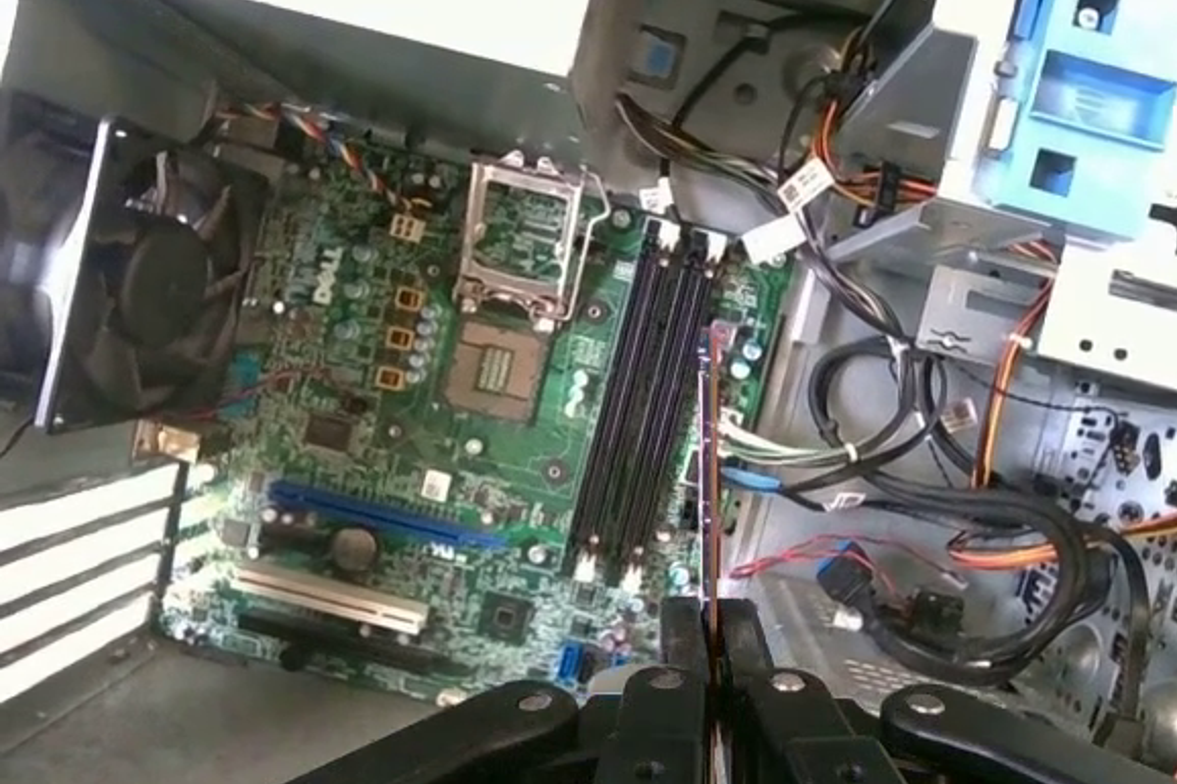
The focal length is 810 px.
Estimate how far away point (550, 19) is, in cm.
21.8
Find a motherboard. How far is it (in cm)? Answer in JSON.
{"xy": [469, 361], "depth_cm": 36.2}
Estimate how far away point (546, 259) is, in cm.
36.1
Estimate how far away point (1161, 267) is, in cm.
21.9
